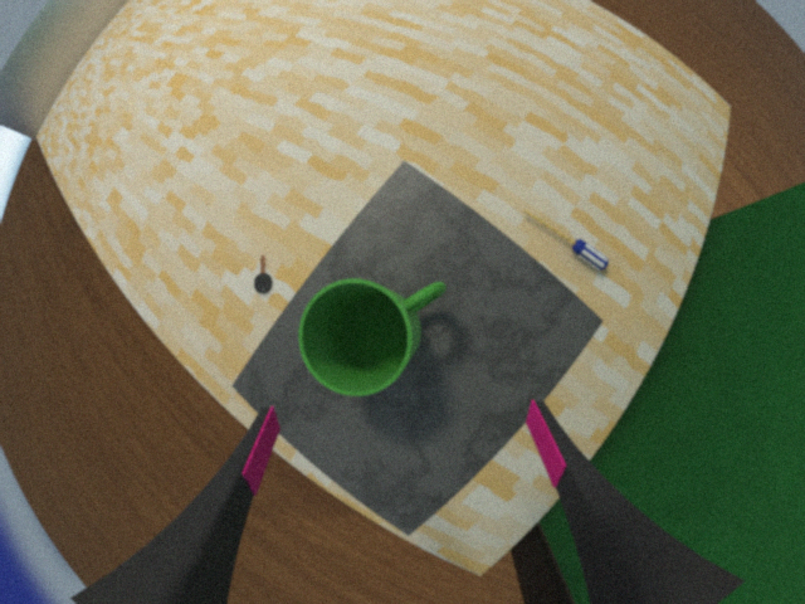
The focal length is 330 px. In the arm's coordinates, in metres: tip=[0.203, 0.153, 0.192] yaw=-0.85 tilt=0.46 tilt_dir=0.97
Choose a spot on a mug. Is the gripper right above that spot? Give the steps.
Mug: pixel (361, 334)
Going straight down, the gripper lands at: (425, 355)
Gap right in the picture ≈ -0.067 m
Gap up in the picture ≈ 0.023 m
Picture right, in the arm's axes = (cos(yaw), sin(yaw)) = (cos(-0.85), sin(-0.85)) = (0.660, -0.751)
Picture up, in the arm's axes = (-sin(yaw), cos(yaw)) = (0.751, 0.660)
Move = gap right × picture right + gap up × picture up = -0.067 × (0.660, -0.751) + 0.023 × (0.751, 0.660) = (-0.027, 0.065) m
New position = tip + move = (0.203, 0.153) + (-0.027, 0.065) = (0.176, 0.218) m
Length of the move = √((-0.027)² + 0.065²) = 0.070 m
Lined up (within 0.02 m)? 0.070 ≥ 0.02, so no
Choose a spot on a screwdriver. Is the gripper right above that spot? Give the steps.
Screwdriver: pixel (581, 248)
Going straight down, the gripper lands at: (425, 355)
Gap right in the picture ≈ 0.169 m
Gap up in the picture ≈ 0.108 m
Picture right, in the arm's axes = (cos(yaw), sin(yaw)) = (cos(-0.85), sin(-0.85)) = (0.660, -0.751)
Picture up, in the arm's axes = (-sin(yaw), cos(yaw)) = (0.751, 0.660)
Move = gap right × picture right + gap up × picture up = 0.169 × (0.660, -0.751) + 0.108 × (0.751, 0.660) = (0.193, -0.056) m
New position = tip + move = (0.203, 0.153) + (0.193, -0.056) = (0.396, 0.097) m
Length of the move = √(0.193² + (-0.056)²) = 0.201 m
Lined up (within 0.02 m)? 0.201 ≥ 0.02, so no
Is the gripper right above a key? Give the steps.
Key: pixel (263, 279)
Going straight down, the gripper lands at: (425, 355)
Gap right in the picture ≈ -0.187 m
Gap up in the picture ≈ 0.087 m
Picture right, in the arm's axes = (cos(yaw), sin(yaw)) = (cos(-0.85), sin(-0.85)) = (0.660, -0.751)
Picture up, in the arm's axes = (-sin(yaw), cos(yaw)) = (0.751, 0.660)
Move = gap right × picture right + gap up × picture up = -0.187 × (0.660, -0.751) + 0.087 × (0.751, 0.660) = (-0.058, 0.198) m
New position = tip + move = (0.203, 0.153) + (-0.058, 0.198) = (0.145, 0.351) m
Length of the move = √((-0.058)² + 0.198²) = 0.206 m
Lined up (within 0.02 m)? 0.206 ≥ 0.02, so no
